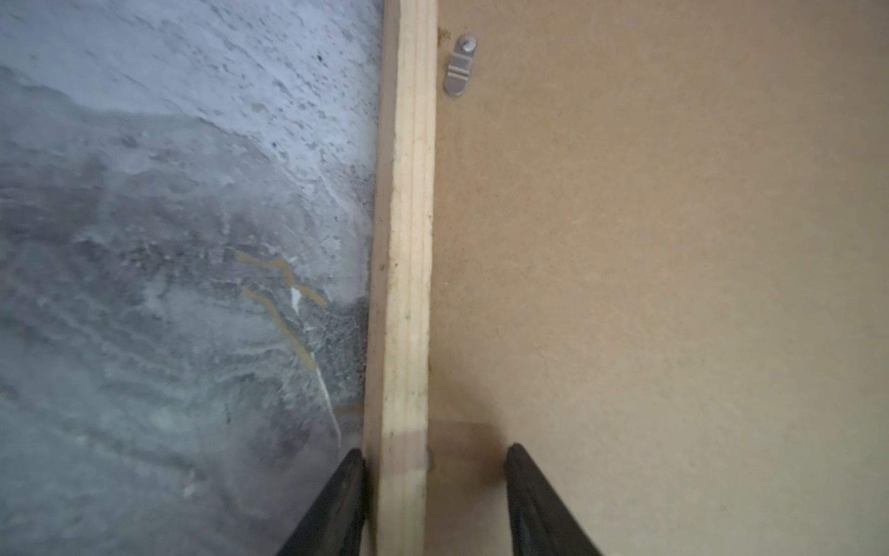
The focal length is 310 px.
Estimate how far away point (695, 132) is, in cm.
11.6
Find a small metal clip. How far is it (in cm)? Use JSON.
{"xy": [464, 47], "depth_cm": 11.2}
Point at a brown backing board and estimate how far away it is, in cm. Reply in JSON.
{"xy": [662, 238], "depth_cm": 10.9}
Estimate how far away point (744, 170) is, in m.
0.12
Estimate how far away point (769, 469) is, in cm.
10.4
